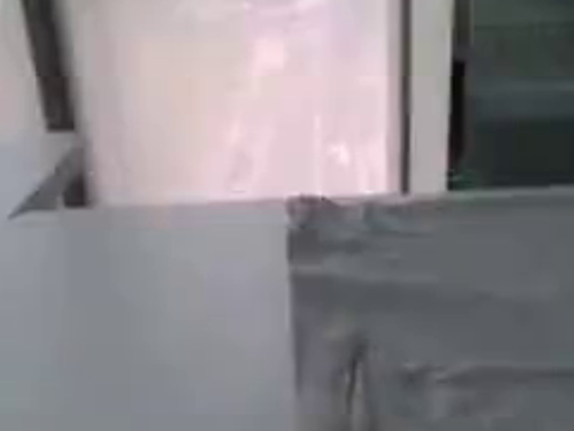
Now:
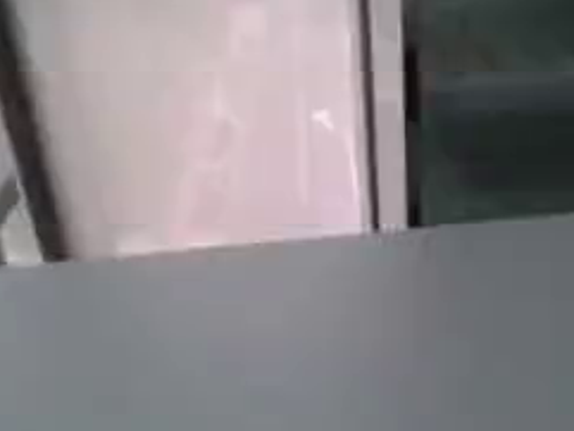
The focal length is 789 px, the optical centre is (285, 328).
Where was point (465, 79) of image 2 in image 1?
[506, 85]
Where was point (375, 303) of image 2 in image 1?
[443, 246]
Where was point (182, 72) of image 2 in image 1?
[221, 77]
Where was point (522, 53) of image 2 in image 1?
[561, 65]
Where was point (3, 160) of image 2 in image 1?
[41, 154]
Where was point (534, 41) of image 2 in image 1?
[572, 55]
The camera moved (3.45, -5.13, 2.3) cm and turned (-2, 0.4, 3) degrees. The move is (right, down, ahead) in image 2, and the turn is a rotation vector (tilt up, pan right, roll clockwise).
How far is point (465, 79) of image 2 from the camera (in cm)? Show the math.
Same point in image 1: (506, 85)
Lens distortion: small
With the camera's turn undone = (506, 85) rotated by (2, -0.4, -3) degrees = (489, 44)
Disparity in y = 44 - 79 = -35 px
Pixels from centre = 44 - 328 = -284 px
Depth = (focal length * move down - pixels from centre * move ahead) / disparity = (789 * (-5.13) - (-284) * 2.3) / (-35) = (-4047.57 - (-653.2)) / (-35) = -3394.37 / (-35) = 97.0 cm
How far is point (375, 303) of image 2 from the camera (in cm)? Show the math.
Same point in image 1: (443, 246)
Lens distortion: small
With the camera's turn undone = (443, 246) rotated by (2, -0.4, -3) degrees = (433, 210)
Disparity in y = 210 - 303 = -93 px
Pixels from centre = 210 - 328 = -118 px
Depth = (focal length * move down - pixels from centre * move ahead) / disparity = (789 * (-5.13) - (-118) * 2.3) / (-93) = (-4047.57 - (-271.4)) / (-93) = -3776.17 / (-93) = 40.6 cm
